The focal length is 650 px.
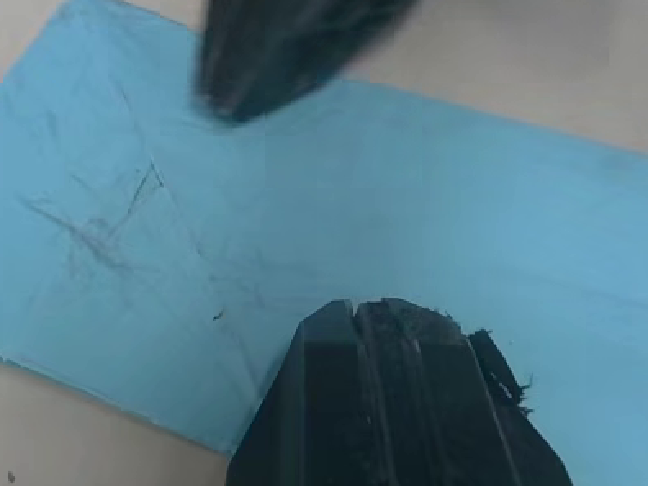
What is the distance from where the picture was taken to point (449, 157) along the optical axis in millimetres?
112

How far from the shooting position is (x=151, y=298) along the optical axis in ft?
0.316

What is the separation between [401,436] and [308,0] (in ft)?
0.230

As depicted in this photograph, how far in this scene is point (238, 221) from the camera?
0.341 ft

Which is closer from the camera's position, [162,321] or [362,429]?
[362,429]

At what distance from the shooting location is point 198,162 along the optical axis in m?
0.109

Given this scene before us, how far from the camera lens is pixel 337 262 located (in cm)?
10.1

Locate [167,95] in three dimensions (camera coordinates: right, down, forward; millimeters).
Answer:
(-28, -26, 116)

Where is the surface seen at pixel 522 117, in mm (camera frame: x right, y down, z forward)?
(36, -23, 117)

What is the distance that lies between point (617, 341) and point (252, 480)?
0.060 metres

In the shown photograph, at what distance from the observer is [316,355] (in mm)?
71

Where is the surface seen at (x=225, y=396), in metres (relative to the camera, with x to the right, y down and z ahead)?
(-0.014, 0.022, 0.089)

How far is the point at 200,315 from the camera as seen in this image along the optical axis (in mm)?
95

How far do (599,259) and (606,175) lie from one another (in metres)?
0.017

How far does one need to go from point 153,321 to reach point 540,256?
0.201ft

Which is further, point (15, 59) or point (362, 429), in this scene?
point (15, 59)

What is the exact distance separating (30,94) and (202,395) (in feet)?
0.214

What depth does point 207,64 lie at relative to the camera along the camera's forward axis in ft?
0.358

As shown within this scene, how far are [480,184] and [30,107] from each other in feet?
0.262

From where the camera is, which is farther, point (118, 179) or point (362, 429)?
point (118, 179)

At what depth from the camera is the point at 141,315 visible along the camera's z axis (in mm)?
95
